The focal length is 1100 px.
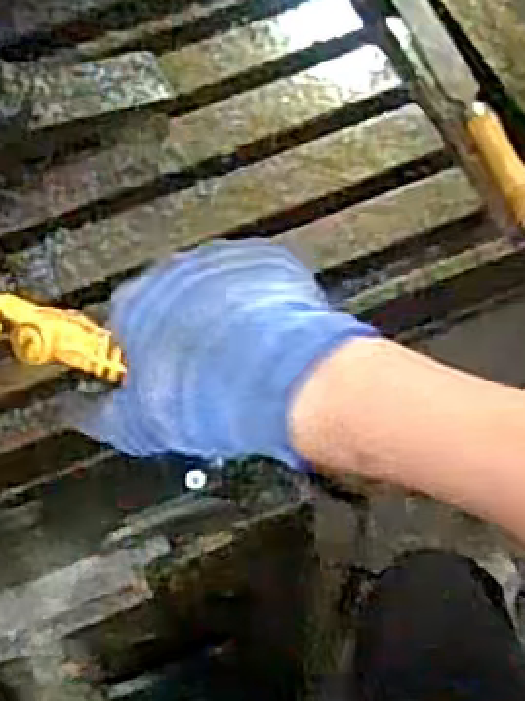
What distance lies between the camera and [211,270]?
450mm

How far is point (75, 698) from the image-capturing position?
678 mm

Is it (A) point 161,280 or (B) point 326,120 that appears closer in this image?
(A) point 161,280

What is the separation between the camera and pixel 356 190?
0.623 meters

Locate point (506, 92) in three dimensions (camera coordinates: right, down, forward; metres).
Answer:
(0.139, -0.146, 0.652)

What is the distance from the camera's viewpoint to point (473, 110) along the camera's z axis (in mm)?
628

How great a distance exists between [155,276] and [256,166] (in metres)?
0.195

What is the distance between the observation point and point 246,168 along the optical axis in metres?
0.631

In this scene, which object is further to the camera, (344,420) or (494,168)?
(494,168)

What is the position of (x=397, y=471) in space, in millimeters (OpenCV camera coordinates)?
(49, 45, 406)

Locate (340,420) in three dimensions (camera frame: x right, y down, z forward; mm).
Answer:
(29, 26, 412)

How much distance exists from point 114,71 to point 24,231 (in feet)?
0.327

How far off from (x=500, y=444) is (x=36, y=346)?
7.82 inches

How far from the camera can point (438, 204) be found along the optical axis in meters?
0.612

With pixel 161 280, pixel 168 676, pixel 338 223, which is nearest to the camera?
pixel 161 280

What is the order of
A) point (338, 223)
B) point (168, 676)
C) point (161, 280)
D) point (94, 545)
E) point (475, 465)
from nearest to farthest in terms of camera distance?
1. point (475, 465)
2. point (161, 280)
3. point (338, 223)
4. point (94, 545)
5. point (168, 676)

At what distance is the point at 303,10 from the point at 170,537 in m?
0.334

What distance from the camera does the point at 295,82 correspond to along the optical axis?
2.159ft

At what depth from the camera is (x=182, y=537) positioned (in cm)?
70.0

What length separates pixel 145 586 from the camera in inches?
27.12

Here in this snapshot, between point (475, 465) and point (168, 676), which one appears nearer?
point (475, 465)

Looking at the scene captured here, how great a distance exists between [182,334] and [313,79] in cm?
27.9

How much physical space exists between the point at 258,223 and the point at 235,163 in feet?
0.141
